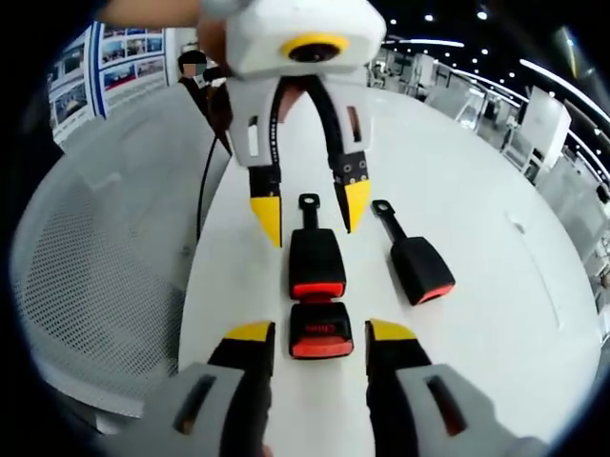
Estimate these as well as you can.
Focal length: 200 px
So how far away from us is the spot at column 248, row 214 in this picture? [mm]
254

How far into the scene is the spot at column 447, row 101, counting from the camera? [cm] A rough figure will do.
104

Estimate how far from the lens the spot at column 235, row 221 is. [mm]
246

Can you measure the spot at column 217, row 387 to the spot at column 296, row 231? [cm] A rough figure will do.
17

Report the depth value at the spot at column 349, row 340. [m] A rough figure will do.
0.13

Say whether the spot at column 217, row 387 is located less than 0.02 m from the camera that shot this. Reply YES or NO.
NO.

